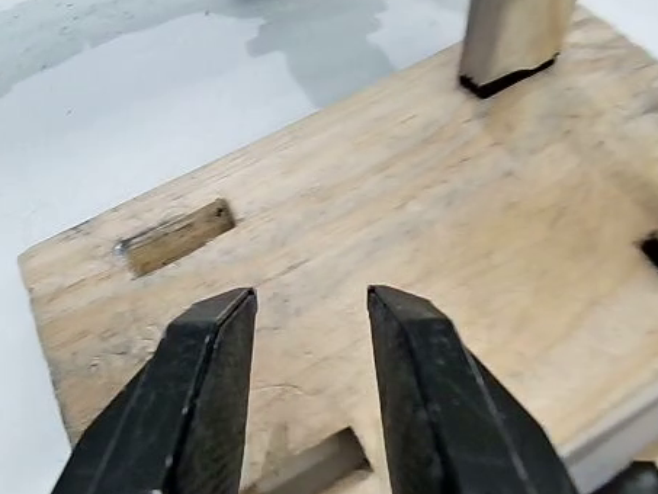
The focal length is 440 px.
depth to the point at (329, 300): 14.2 centimeters
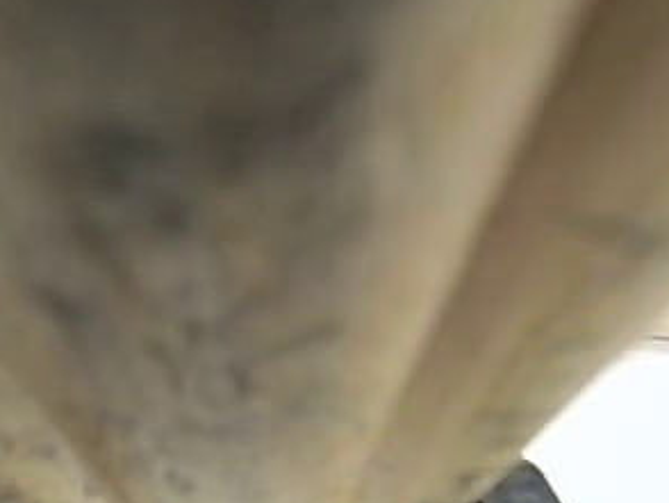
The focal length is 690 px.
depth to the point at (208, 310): 4.9 centimeters
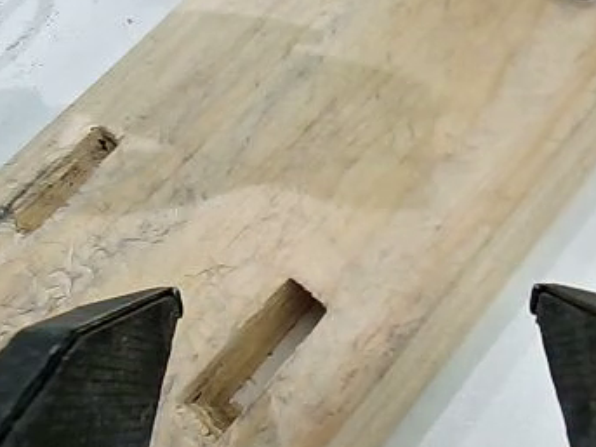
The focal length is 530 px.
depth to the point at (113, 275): 14.3 centimeters
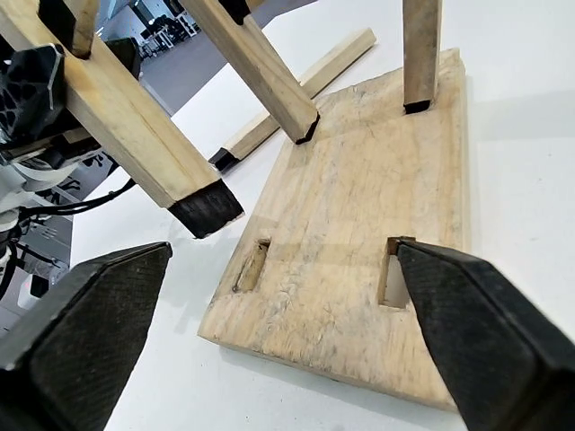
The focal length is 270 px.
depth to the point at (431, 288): 7.7 centimeters
